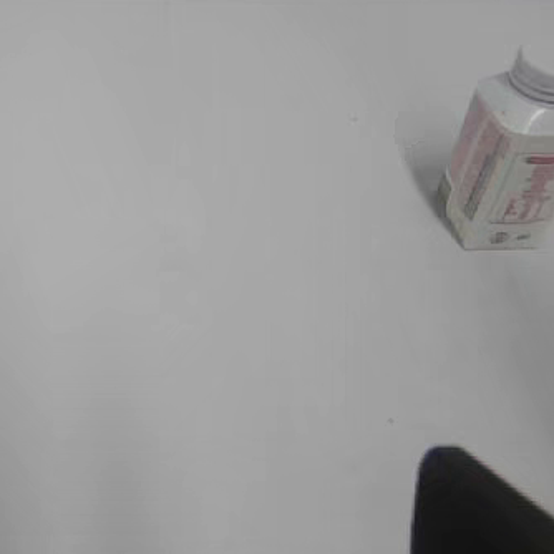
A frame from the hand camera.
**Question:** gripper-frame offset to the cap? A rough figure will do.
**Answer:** Shift 18 cm to the right, 2 cm up and 29 cm forward.

